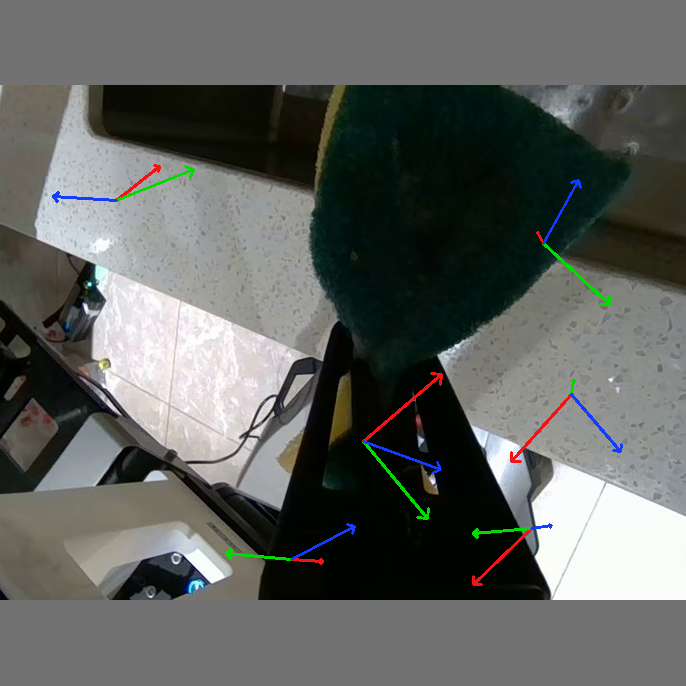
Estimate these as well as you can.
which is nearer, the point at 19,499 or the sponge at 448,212 The sponge at 448,212.
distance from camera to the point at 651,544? Its depth is about 108.2 cm.
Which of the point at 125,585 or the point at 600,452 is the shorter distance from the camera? That would be the point at 600,452.
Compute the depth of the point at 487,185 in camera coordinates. 9.5 cm.
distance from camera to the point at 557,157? 9.2 cm from the camera.
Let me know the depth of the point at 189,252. Its depth is about 38.3 cm.
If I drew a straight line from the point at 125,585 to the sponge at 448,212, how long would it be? Roughly 50.5 cm in a straight line.
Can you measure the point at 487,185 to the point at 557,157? About 1.2 cm.
